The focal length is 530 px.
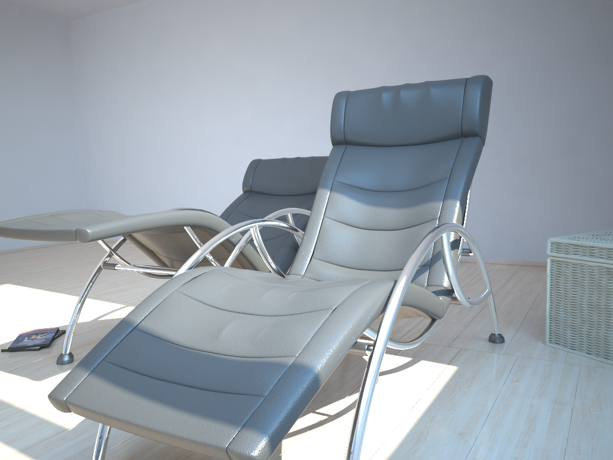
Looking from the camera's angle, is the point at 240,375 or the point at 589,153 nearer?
the point at 240,375

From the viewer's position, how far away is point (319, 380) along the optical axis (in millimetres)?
1121

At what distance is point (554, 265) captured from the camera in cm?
246

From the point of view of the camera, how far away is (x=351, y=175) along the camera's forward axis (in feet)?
8.00

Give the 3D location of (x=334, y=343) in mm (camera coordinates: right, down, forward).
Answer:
(62, 253, 1185)

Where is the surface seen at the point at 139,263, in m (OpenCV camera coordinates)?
(-1.65, 0.34, 5.26)

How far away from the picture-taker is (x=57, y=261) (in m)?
5.59

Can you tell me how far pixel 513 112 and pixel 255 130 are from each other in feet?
8.62

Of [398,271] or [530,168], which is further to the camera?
[530,168]

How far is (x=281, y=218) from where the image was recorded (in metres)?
3.21

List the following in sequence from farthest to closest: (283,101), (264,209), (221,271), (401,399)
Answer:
(283,101) → (264,209) → (401,399) → (221,271)

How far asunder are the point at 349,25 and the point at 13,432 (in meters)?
4.42

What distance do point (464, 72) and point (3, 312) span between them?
4.00 meters

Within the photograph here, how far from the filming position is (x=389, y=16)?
4.86 m

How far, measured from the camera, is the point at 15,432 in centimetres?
182

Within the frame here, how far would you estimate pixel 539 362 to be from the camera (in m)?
2.30

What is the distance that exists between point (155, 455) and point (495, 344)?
166cm

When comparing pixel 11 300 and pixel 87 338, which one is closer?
pixel 87 338

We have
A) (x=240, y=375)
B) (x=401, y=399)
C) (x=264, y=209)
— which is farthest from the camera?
(x=264, y=209)

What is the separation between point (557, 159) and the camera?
4291mm

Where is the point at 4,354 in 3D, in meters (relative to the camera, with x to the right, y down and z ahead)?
(-1.50, 0.62, 2.63)

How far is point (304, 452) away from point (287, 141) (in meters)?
4.24

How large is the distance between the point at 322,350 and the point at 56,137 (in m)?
6.77
